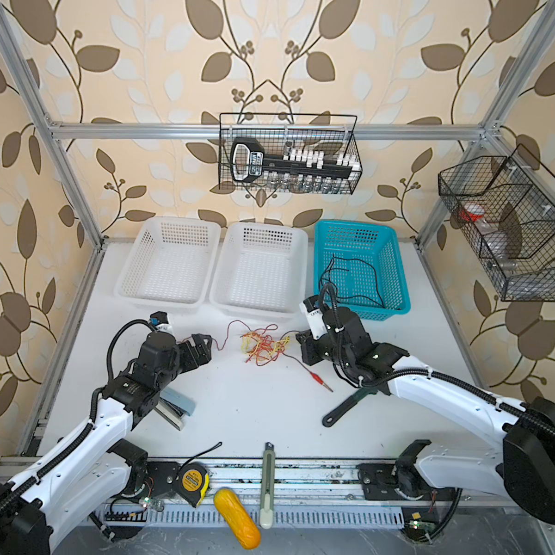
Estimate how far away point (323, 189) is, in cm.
89.8
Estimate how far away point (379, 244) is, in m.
1.137
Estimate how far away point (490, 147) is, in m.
0.913
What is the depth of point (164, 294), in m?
1.077
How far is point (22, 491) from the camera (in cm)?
42.1
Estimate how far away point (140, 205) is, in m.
1.135
